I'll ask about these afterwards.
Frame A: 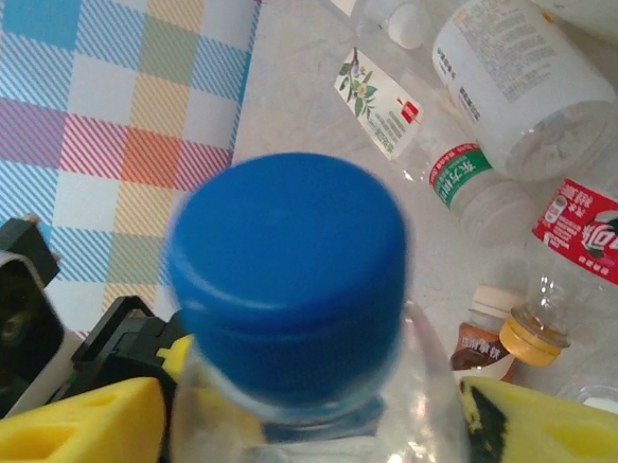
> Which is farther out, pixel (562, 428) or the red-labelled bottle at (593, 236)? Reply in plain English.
The red-labelled bottle at (593, 236) is deeper.
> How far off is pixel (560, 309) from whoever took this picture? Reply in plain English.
Approximately 20.6 cm.
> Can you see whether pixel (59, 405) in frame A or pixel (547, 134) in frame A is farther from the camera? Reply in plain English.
The more distant is pixel (547, 134) in frame A.
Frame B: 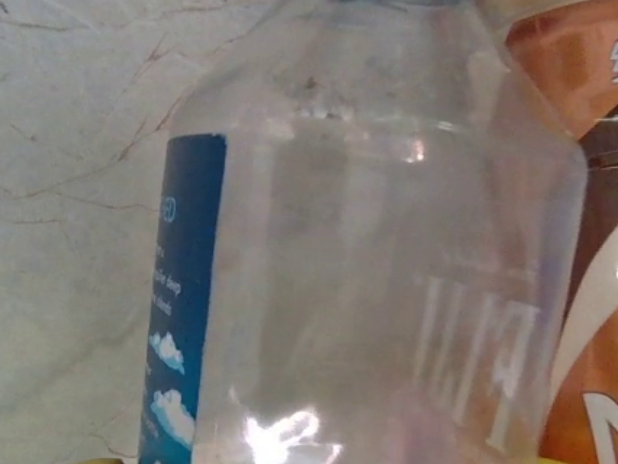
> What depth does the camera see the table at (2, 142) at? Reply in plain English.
Around 9.8 cm.
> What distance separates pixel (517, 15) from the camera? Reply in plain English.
10.3 cm or so.
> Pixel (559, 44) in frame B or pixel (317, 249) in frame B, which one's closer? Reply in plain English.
Pixel (317, 249) in frame B is nearer the lens.
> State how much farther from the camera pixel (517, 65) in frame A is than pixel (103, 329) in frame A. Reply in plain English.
5.4 cm, approximately.
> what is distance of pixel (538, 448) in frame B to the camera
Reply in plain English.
Estimated at 8.3 cm.
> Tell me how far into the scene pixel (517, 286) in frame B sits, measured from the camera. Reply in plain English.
It's 7.3 cm away.
